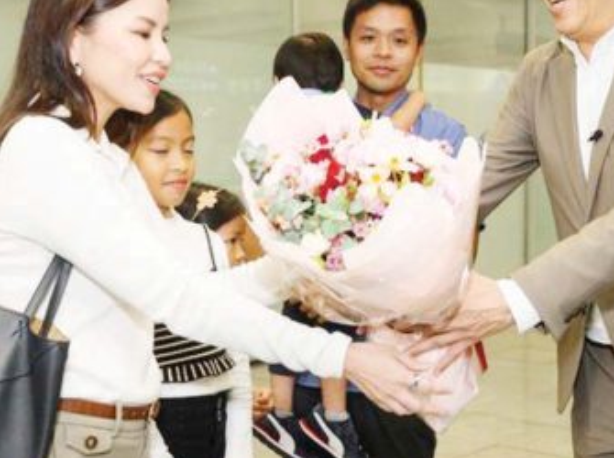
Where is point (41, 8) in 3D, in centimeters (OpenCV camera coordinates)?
(-39, -32, 163)

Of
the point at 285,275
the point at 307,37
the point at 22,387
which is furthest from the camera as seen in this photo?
the point at 307,37

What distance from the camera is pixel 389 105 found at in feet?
9.39

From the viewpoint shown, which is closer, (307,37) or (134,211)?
(134,211)

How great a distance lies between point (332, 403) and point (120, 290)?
124 cm

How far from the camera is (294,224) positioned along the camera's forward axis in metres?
1.68

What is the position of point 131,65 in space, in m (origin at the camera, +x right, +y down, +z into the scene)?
(-0.26, -0.24, 1.63)

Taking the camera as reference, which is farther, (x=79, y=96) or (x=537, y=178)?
(x=537, y=178)

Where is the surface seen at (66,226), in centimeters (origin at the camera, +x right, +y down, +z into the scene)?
(-32, 0, 149)

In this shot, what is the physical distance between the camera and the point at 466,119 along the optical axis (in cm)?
911

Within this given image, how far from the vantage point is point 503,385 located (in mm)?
6661

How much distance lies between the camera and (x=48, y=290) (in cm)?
153

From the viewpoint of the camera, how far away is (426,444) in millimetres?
2710

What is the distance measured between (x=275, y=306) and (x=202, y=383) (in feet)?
0.75

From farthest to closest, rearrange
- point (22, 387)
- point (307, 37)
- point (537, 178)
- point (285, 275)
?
point (537, 178) > point (307, 37) > point (285, 275) > point (22, 387)

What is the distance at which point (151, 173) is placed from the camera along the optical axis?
224cm

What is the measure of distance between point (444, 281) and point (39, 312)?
608 mm

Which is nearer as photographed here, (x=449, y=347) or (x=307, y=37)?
(x=449, y=347)

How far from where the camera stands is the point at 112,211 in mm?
1504

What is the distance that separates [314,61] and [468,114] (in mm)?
6570

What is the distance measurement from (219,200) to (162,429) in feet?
2.26

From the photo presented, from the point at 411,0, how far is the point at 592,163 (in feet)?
3.39

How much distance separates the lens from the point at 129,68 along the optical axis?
5.36ft
